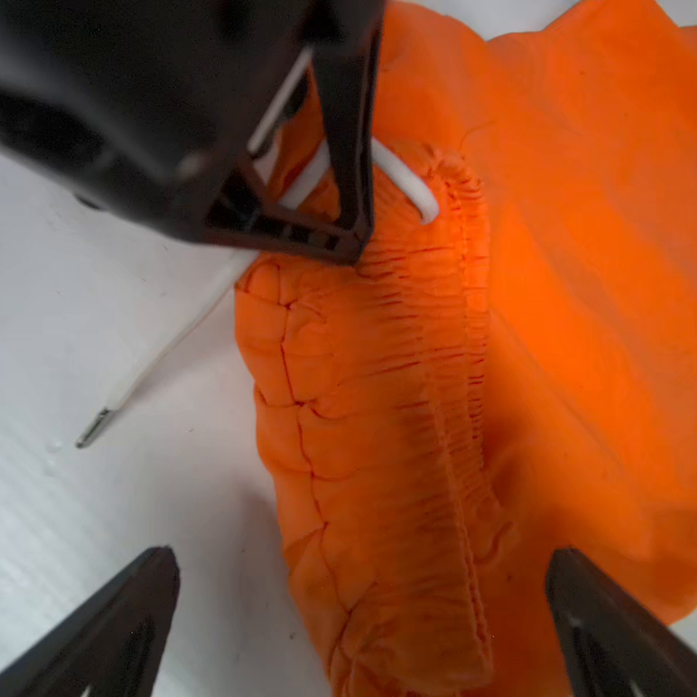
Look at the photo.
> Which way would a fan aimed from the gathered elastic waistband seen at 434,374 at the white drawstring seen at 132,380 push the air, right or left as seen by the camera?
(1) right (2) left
(2) left
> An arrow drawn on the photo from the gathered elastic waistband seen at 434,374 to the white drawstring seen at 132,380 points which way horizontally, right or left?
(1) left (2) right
(1) left
